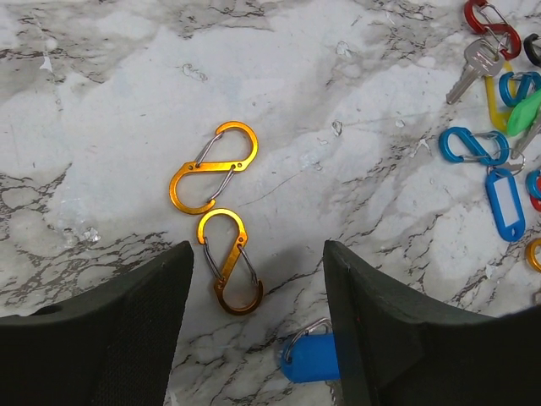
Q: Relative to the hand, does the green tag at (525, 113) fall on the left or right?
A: right
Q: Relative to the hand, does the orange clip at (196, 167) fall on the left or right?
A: left
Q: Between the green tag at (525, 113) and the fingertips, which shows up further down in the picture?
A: the fingertips
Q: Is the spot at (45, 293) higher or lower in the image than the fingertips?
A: lower
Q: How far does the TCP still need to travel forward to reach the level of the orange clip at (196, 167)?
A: 1.2 inches
